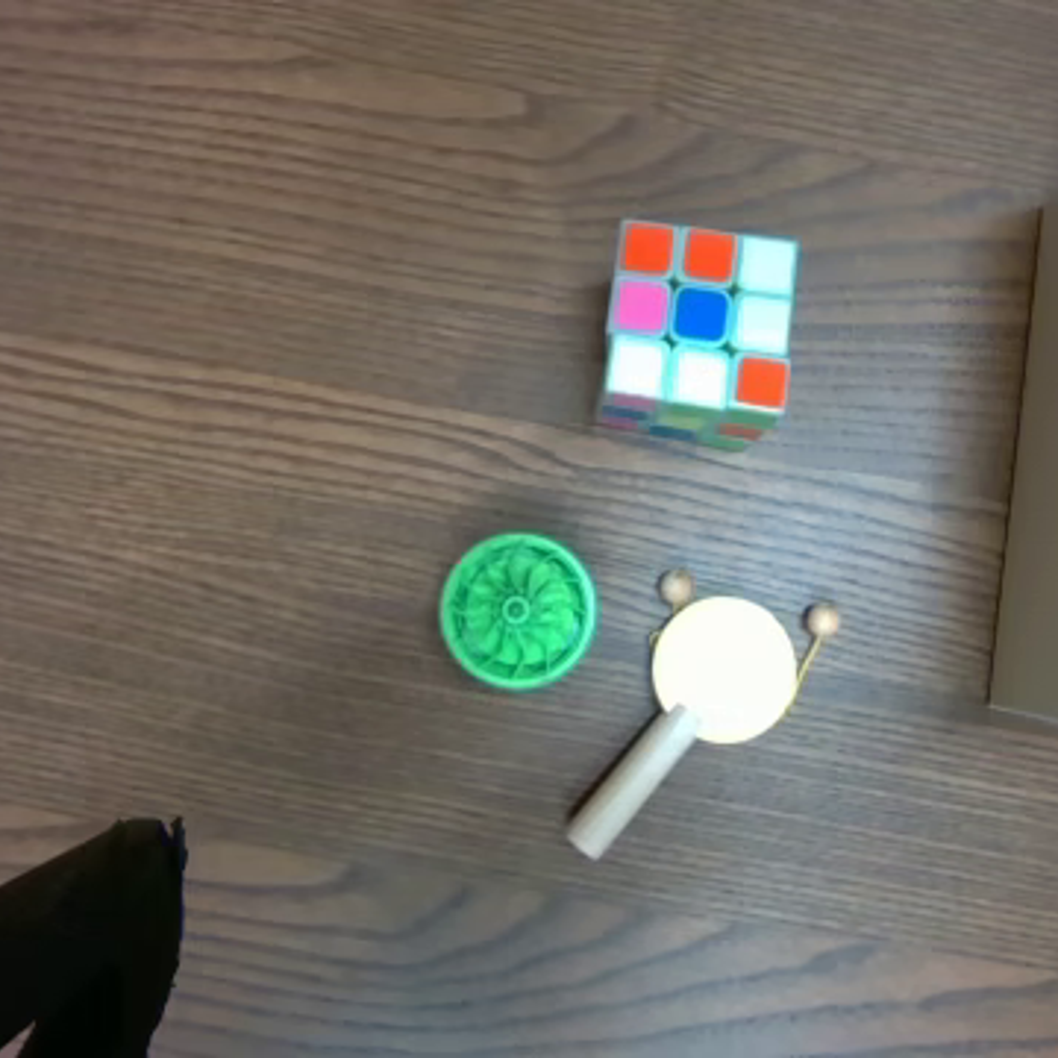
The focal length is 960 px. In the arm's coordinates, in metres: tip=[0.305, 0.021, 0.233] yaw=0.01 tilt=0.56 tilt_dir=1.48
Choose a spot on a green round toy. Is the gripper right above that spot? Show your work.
Green round toy: at (521, 592)
Going straight down, the gripper lands at: (603, 700)
Offset right in the picture ≈ -0.029 m
Offset up in the picture ≈ 0.036 m
Picture right, in the arm's axes = (cos(yaw), sin(yaw)) = (cos(0.01), sin(0.01)) = (1.000, 0.010)
Picture up, in the arm's axes = (-sin(yaw), cos(yaw)) = (-0.010, 1.000)
Move = offset right × picture right + offset up × picture up = -0.029 × (1.000, 0.010) + 0.036 × (-0.010, 1.000) = (-0.029, 0.036) m
New position = tip + move = (0.305, 0.021) + (-0.029, 0.036) = (0.276, 0.057) m
Length of the move = √((-0.029)² + 0.036²) = 0.046 m
Lined up (within 0.02 m)? 0.046 ≥ 0.02, so no
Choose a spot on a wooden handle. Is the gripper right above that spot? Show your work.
Wooden handle: at (659, 747)
Going straight down, the gripper lands at: (603, 700)
Offset right in the picture ≈ 0.019 m
Offset up in the picture ≈ -0.015 m
Picture right, in the arm's axes = (cos(yaw), sin(yaw)) = (cos(0.01), sin(0.01)) = (1.000, 0.010)
Picture up, in the arm's axes = (-sin(yaw), cos(yaw)) = (-0.010, 1.000)
Move = offset right × picture right + offset up × picture up = 0.019 × (1.000, 0.010) + (-0.015) × (-0.010, 1.000) = (0.019, -0.015) m
New position = tip + move = (0.305, 0.021) + (0.019, -0.015) = (0.324, 0.006) m
Length of the move = √(0.019² + (-0.015)²) = 0.024 m
Lined up (within 0.02 m)? 0.024 ≥ 0.02, so no
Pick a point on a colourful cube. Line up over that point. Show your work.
Colourful cube: at (697, 371)
Going straight down, the gripper lands at: (603, 700)
Offset right in the picture ≈ 0.025 m
Offset up in the picture ≈ 0.103 m
Picture right, in the arm's axes = (cos(yaw), sin(yaw)) = (cos(0.01), sin(0.01)) = (1.000, 0.010)
Picture up, in the arm's axes = (-sin(yaw), cos(yaw)) = (-0.010, 1.000)
Move = offset right × picture right + offset up × picture up = 0.025 × (1.000, 0.010) + 0.103 × (-0.010, 1.000) = (0.024, 0.103) m
New position = tip + move = (0.305, 0.021) + (0.024, 0.103) = (0.329, 0.124) m
Length of the move = √(0.024² + 0.103²) = 0.106 m
Lined up before the move (within 0.02 m)? 0.106 ≥ 0.02, so no
